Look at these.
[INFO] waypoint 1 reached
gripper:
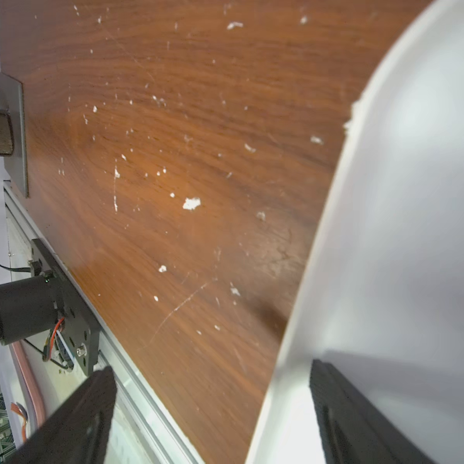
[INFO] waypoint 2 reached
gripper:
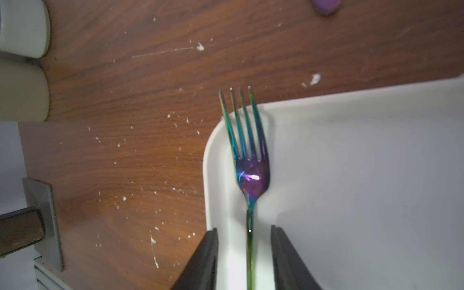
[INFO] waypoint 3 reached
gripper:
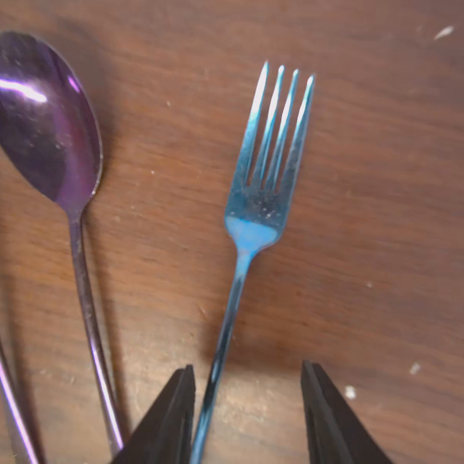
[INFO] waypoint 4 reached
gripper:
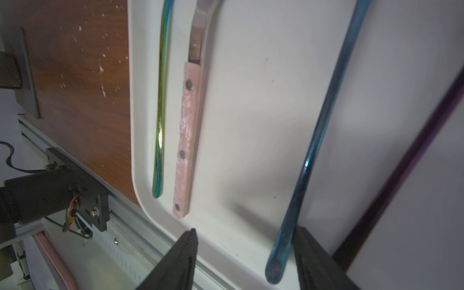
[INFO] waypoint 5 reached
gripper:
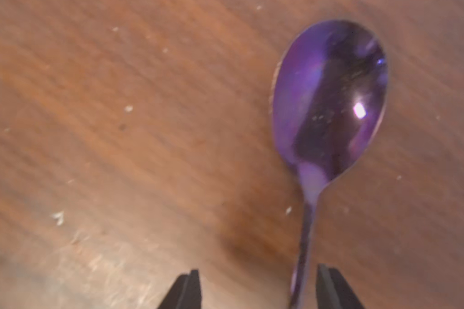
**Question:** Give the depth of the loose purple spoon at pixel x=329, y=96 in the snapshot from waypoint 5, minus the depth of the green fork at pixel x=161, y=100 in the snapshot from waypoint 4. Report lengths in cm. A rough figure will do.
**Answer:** -2

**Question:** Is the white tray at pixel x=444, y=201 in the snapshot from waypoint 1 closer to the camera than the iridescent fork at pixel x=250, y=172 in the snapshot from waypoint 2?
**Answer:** yes

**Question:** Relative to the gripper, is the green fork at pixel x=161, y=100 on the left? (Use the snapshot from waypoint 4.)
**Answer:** yes

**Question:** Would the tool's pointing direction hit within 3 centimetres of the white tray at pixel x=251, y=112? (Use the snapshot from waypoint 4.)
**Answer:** no

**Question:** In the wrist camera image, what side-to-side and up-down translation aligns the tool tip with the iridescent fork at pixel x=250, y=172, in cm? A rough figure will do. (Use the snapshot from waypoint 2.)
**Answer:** 1 right, then 3 up

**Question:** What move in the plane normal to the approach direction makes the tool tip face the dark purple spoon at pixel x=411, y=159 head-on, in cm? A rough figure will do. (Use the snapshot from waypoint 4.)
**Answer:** 7 right, then 5 up

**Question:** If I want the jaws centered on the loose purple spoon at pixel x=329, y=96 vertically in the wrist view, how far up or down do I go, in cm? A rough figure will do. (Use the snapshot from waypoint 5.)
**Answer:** 5 up

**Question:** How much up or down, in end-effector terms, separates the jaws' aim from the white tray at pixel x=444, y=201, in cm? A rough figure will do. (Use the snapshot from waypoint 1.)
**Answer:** 7 up

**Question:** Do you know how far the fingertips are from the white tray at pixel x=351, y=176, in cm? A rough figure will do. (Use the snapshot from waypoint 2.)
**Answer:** 7

